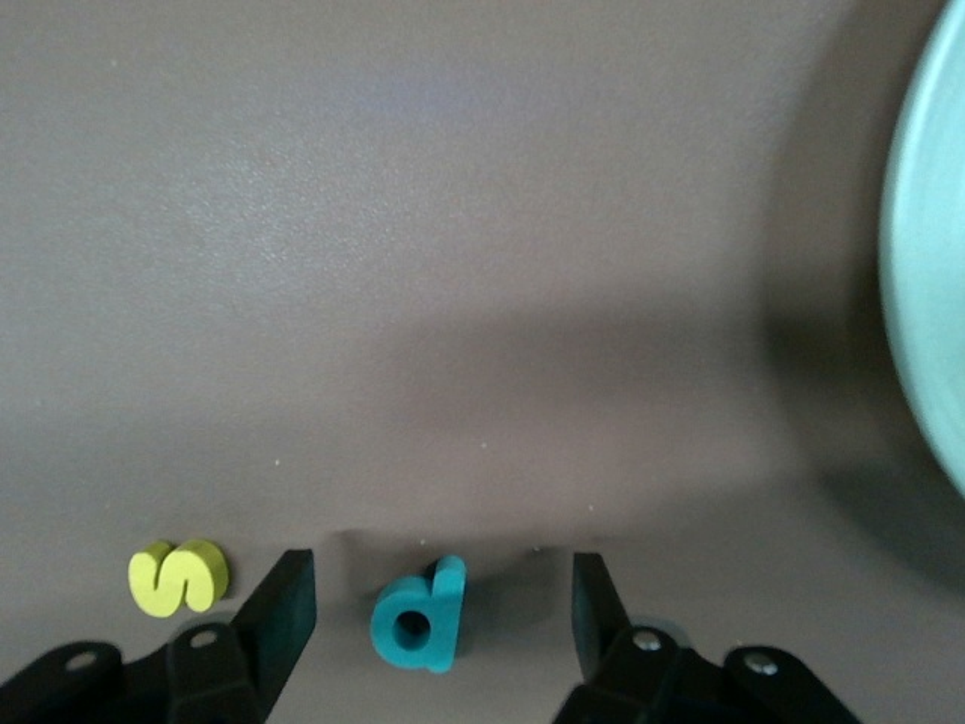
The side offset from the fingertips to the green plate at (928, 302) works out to eleven centimetres to the right.
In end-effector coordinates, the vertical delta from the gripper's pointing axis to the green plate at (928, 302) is eight centimetres up.
